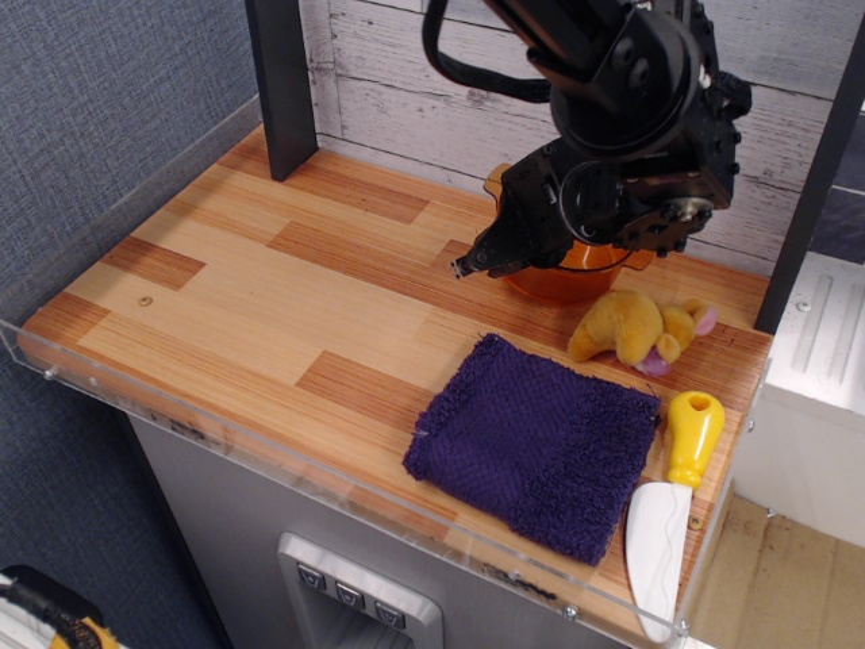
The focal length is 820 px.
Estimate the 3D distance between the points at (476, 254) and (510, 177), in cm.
4.4
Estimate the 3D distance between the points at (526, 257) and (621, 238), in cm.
6.8
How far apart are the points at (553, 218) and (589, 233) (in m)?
0.02
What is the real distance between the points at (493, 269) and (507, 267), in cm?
3.1
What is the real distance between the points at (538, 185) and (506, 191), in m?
0.03
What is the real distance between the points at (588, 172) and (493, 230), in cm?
6.0
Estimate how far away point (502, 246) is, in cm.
41.4
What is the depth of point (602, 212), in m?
0.36
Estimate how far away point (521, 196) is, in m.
0.41
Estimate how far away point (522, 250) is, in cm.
41.8
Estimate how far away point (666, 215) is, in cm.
32.3
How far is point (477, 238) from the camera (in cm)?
46.0
